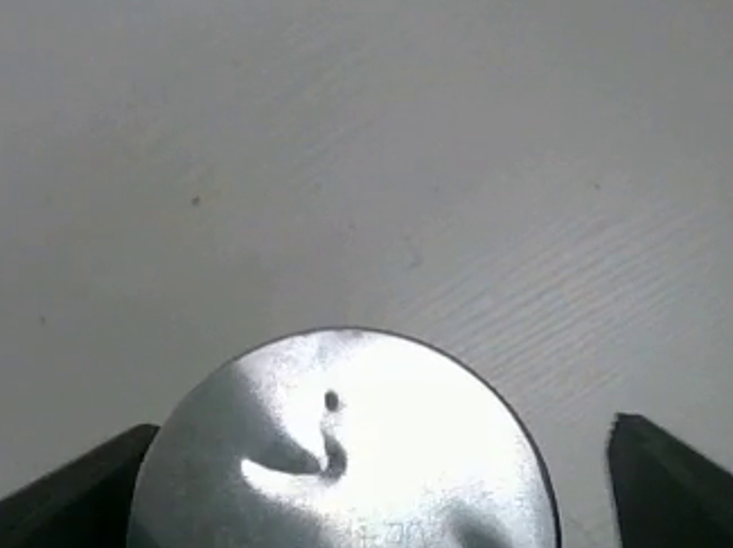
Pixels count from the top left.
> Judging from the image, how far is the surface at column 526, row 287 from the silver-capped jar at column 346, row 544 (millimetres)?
about 173 mm
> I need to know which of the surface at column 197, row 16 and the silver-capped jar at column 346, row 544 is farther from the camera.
the surface at column 197, row 16
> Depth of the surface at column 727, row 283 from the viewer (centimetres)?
about 26.9 cm
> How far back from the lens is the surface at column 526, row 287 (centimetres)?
about 27.5 cm
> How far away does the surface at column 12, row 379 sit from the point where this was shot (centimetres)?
about 28.2 cm
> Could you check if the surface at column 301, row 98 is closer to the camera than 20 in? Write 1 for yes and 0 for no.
1
